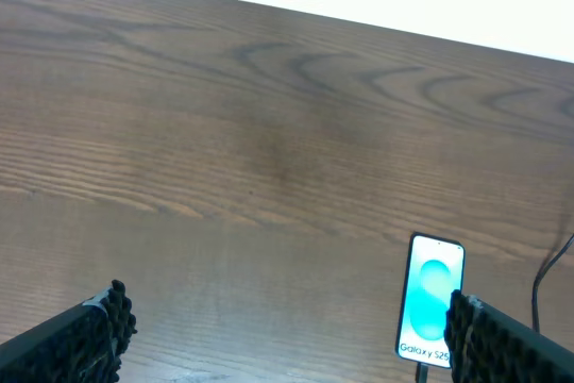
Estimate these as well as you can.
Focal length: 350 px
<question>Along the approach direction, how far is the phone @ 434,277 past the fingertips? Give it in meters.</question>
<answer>About 0.288 meters.</answer>
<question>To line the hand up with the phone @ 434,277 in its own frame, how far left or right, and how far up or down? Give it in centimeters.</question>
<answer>Move 18.8 centimeters to the right and 22.8 centimeters down.</answer>
